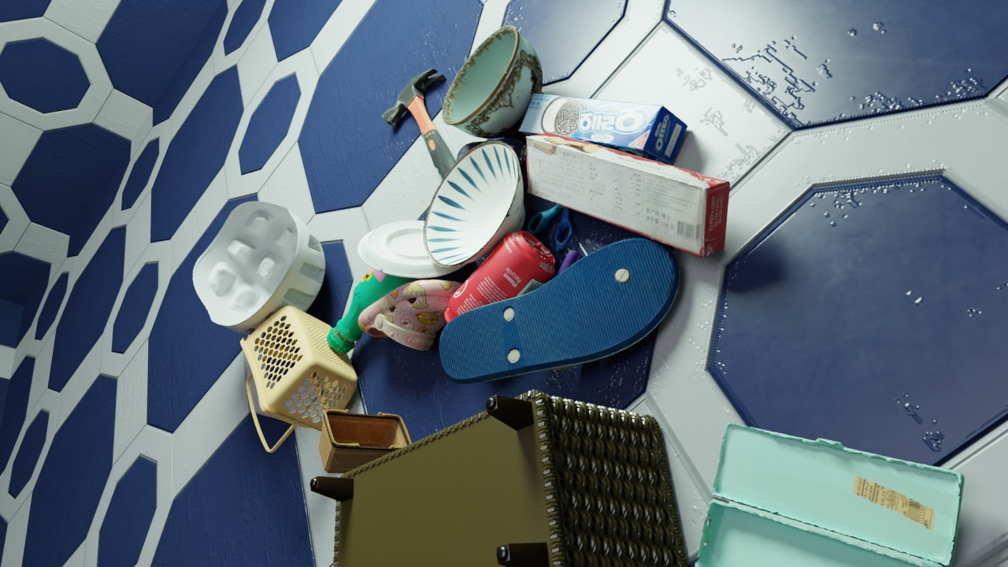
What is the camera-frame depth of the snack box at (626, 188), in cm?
79.5
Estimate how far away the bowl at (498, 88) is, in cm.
100.1
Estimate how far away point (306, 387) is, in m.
1.05
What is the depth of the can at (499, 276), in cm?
88.7
